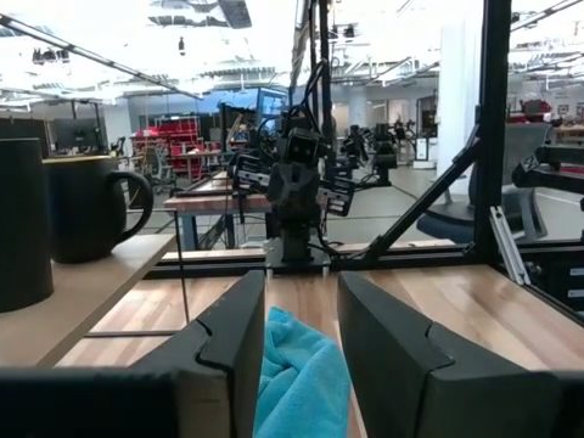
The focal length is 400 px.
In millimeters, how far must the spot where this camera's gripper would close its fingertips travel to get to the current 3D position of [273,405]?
308

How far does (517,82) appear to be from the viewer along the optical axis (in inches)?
211.21

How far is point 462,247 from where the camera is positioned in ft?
2.69

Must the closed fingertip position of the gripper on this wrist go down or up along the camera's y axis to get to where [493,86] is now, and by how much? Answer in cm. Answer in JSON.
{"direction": "up", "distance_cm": 25.3}

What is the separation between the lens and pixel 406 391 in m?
0.07

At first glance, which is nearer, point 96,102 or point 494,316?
point 494,316

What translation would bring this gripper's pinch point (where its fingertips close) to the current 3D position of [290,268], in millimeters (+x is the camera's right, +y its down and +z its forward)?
(-9, 76, 658)

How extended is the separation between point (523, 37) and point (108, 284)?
6215 millimetres

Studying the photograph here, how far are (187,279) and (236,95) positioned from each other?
5133 mm

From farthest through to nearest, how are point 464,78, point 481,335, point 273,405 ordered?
point 464,78, point 481,335, point 273,405

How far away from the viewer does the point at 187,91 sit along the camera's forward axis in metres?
5.43

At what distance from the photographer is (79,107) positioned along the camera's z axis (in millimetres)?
5414

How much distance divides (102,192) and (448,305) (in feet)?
1.66

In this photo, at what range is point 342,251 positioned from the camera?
0.84m

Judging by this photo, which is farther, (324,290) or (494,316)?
(324,290)

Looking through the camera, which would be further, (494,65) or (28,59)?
(28,59)

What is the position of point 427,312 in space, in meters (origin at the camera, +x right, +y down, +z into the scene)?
(0.200, 0.138, 0.592)

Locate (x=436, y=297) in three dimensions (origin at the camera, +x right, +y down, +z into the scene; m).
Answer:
(0.229, 0.126, 0.640)

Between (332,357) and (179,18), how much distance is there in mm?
5594

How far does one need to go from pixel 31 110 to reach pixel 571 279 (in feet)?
20.84

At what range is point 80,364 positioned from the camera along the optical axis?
48.5 centimetres

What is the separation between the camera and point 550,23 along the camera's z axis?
16.705 feet

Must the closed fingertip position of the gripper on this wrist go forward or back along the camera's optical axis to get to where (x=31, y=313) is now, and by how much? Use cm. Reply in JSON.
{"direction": "forward", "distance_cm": 18.5}

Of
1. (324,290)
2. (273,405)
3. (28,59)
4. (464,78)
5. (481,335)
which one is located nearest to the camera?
(273,405)

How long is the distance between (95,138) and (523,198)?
5.22 metres

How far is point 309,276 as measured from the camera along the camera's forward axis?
75.9 centimetres

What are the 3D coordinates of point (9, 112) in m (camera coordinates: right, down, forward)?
(-3.843, -1.446, 5.118)
